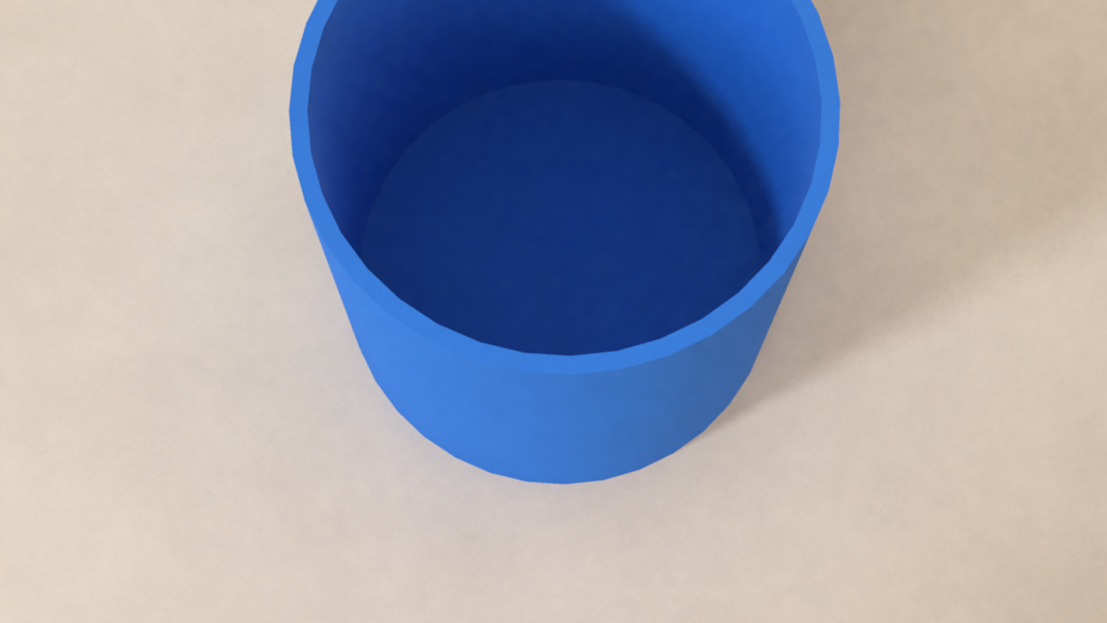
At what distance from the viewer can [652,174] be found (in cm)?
43.1

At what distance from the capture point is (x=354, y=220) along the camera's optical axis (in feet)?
1.346

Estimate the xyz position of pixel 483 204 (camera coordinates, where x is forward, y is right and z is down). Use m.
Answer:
(0.429, -0.015, -0.022)

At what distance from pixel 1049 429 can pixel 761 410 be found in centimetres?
5.9

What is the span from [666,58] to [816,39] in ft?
0.251

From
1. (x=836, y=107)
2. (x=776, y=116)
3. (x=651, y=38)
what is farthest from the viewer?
(x=651, y=38)

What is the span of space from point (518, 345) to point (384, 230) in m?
0.037

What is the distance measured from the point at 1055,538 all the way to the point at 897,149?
3.47 inches

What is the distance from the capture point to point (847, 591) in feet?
1.355

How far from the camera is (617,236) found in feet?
1.403

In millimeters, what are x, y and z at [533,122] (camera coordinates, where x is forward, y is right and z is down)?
(434, -4, -40)

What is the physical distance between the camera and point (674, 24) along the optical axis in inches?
15.41

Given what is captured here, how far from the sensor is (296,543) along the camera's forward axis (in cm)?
41.5

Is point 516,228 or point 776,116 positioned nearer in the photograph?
point 776,116

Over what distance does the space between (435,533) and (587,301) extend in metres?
0.057

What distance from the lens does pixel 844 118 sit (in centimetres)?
43.9

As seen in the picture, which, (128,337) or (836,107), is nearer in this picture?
(836,107)

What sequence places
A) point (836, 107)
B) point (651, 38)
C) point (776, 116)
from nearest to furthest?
point (836, 107), point (776, 116), point (651, 38)

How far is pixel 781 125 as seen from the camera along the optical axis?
375mm

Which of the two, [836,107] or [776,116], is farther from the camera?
[776,116]

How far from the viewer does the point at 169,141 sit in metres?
0.437

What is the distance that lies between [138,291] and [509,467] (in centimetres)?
8.8

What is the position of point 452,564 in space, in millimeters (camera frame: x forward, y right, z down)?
(414, -20, 51)
